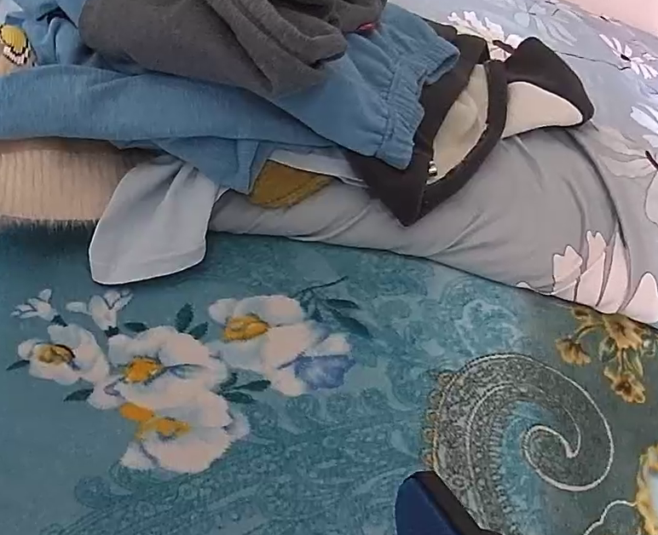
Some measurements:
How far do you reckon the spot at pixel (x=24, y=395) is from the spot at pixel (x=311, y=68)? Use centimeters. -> 27.4 cm.
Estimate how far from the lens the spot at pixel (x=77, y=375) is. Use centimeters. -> 31.1 cm.
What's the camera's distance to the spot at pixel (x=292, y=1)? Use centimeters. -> 30.7 cm.
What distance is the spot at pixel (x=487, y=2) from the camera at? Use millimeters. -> 898 mm.
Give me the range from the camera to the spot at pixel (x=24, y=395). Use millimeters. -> 293 mm.
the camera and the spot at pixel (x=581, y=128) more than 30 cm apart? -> Yes.
